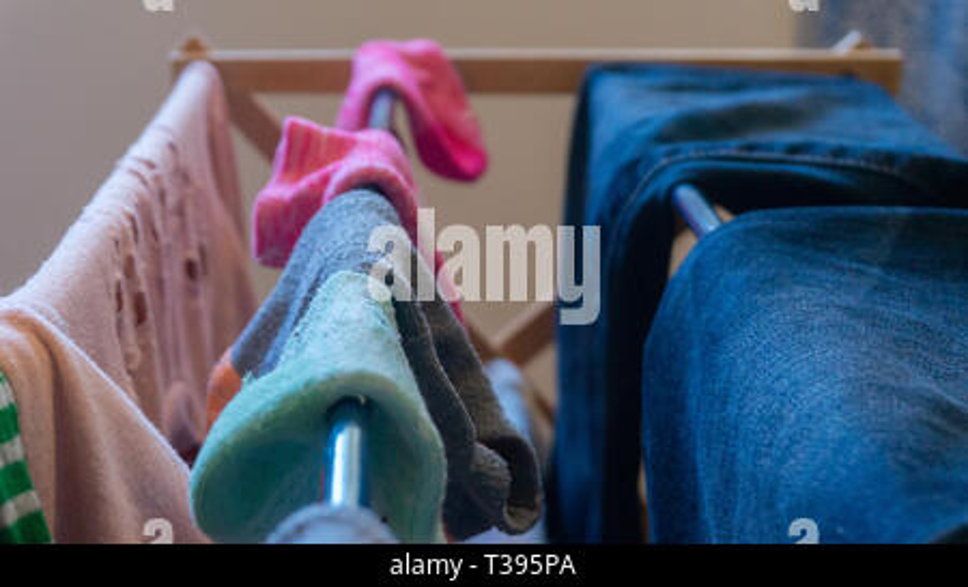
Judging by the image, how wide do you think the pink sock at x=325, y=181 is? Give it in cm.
About 7.8 cm.
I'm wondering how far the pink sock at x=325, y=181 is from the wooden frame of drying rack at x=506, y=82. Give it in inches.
About 16.4 in.
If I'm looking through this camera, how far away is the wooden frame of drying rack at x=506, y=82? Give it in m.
About 1.095 m.
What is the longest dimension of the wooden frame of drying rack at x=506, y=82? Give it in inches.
About 23.8 in.
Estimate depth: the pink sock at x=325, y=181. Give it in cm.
About 71.0 cm.
